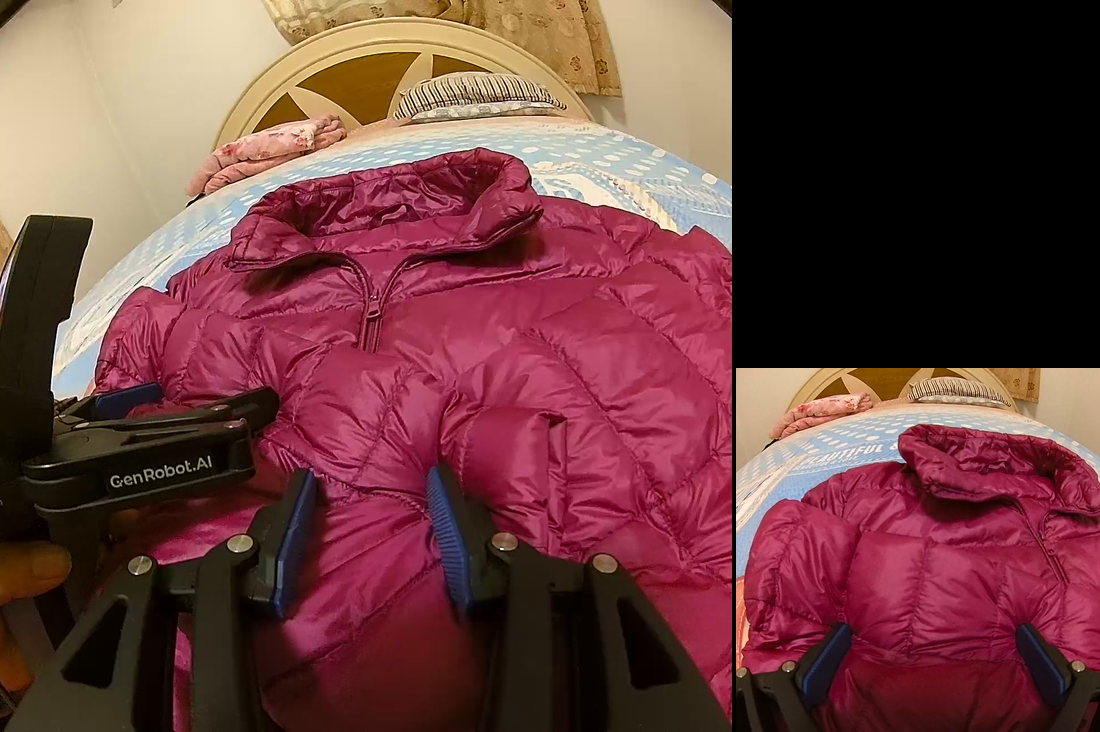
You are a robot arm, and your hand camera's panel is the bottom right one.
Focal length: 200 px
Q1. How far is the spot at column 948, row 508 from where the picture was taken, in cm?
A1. 14.4 cm

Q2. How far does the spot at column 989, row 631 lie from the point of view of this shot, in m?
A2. 0.100 m

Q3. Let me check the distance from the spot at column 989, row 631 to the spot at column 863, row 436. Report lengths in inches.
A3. 17.6 in

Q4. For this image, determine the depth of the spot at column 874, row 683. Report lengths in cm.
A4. 8.0 cm

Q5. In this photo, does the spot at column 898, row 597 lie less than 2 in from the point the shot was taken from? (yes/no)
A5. no

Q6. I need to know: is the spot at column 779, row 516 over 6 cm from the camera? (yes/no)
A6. yes

